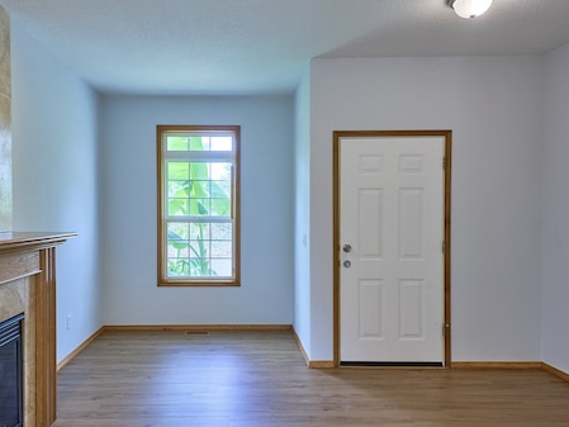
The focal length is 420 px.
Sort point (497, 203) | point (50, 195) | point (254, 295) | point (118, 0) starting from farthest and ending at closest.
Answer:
point (254, 295), point (497, 203), point (50, 195), point (118, 0)

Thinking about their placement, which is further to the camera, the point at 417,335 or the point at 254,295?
the point at 254,295

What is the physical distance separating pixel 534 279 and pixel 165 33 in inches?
138

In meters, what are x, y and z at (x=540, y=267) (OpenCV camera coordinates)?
(2.09, 0.45, 3.69)

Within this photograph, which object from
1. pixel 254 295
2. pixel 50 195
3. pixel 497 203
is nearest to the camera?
pixel 50 195

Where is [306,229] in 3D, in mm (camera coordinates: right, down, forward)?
(180, 148, 3735)

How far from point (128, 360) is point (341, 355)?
184cm

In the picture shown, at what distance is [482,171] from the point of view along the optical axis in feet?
12.0

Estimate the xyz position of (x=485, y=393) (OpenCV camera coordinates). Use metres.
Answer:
(1.42, 1.29, 3.13)

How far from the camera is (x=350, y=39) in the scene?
126 inches

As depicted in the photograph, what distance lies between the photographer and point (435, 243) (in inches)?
143

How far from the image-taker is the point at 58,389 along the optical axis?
2.85m

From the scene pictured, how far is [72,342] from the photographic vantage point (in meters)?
3.54

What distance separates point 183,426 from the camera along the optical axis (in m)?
2.42

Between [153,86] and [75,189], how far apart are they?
1319mm

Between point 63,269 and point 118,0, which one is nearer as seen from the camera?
point 118,0

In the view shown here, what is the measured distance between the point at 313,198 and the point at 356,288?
2.75 feet

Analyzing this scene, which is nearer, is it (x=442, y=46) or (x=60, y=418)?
(x=60, y=418)

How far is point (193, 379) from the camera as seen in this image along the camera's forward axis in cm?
313

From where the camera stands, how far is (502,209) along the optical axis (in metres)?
3.66

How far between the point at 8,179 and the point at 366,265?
2.75 metres

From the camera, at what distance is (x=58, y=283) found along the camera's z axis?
3264mm

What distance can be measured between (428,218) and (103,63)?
3.04 metres
